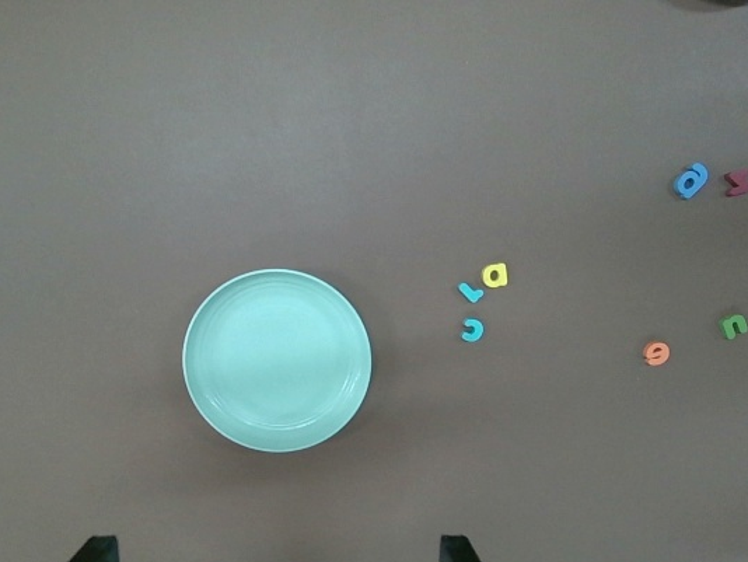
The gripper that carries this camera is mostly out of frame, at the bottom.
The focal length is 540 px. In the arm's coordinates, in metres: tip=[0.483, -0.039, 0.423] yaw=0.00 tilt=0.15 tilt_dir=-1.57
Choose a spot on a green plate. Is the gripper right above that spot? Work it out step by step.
Green plate: at (278, 360)
Spot straight below the gripper: (304, 305)
Gap right in the image ≈ -0.030 m
Gap up in the image ≈ -0.060 m
Image right, in the arm's axes = (cos(yaw), sin(yaw)) = (cos(0.00), sin(0.00)) = (1.000, 0.000)
Image up, in the arm's axes = (-sin(yaw), cos(yaw)) = (0.000, 1.000)
Move = gap right × image right + gap up × image up = -0.030 × (1.000, 0.000) + (-0.060) × (0.000, 1.000) = (-0.030, -0.060) m
Target = tip + move = (0.483, -0.039) + (-0.030, -0.060) = (0.453, -0.099) m
Distance to move = √((-0.030)² + (-0.060)²) = 0.067 m
Lined up (within 0.02 m)? 0.067 ≥ 0.02, so no
